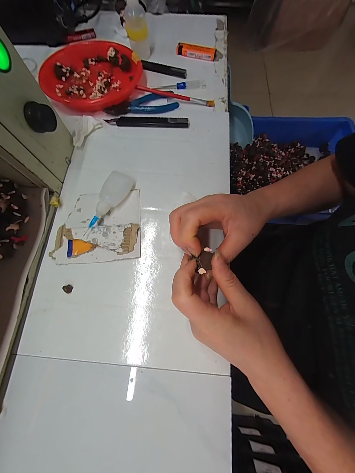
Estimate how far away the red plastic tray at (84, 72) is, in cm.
34.8
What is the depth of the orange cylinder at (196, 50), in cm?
38.6
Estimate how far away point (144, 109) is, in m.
0.33
